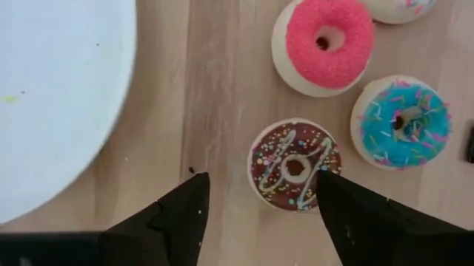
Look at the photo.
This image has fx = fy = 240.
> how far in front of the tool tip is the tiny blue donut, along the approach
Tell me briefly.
Roughly 25 millimetres ahead of the tips.
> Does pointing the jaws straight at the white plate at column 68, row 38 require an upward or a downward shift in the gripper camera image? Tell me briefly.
Up in the wrist-cam view.
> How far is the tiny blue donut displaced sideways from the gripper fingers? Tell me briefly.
For the tiny blue donut: 76 millimetres right.
